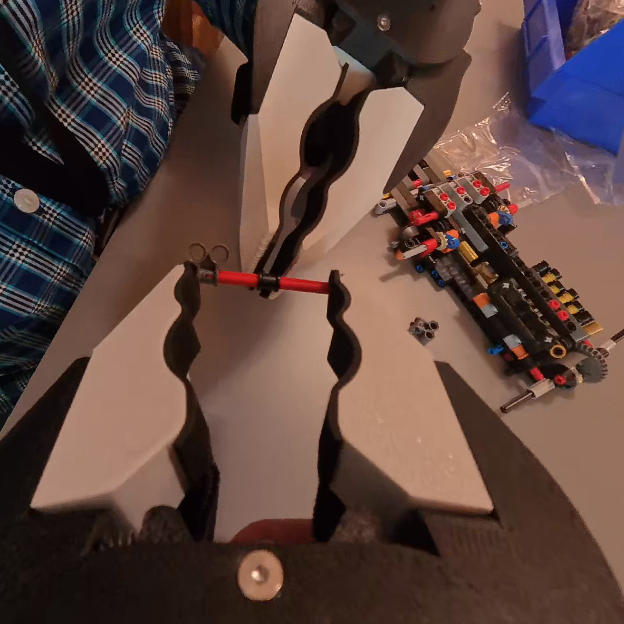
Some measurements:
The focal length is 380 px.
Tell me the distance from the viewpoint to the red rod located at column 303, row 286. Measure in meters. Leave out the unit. 0.146
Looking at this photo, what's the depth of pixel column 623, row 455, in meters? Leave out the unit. 0.273
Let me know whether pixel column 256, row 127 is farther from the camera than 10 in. No
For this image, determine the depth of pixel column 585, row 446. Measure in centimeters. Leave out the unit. 26.7
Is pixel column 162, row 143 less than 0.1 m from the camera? No
